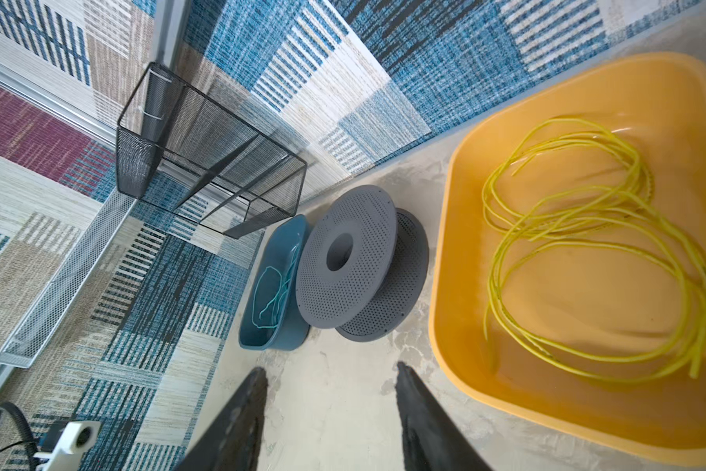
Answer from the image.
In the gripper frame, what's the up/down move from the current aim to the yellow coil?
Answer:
up 1.0 centimeters
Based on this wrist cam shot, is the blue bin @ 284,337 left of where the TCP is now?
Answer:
yep
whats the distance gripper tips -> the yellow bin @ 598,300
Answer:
roughly 22.8 centimeters
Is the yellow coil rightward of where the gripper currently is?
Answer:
yep
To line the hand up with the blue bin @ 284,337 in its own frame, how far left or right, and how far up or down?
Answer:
left 7.2 centimeters, down 24.6 centimeters
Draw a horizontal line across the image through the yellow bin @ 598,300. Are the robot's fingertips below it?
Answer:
yep
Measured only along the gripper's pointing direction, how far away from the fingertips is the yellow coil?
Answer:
roughly 13.6 centimeters
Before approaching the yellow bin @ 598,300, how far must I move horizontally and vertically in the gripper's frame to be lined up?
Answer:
right 20.3 centimeters, down 4.5 centimeters
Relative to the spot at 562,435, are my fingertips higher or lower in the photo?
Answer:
higher
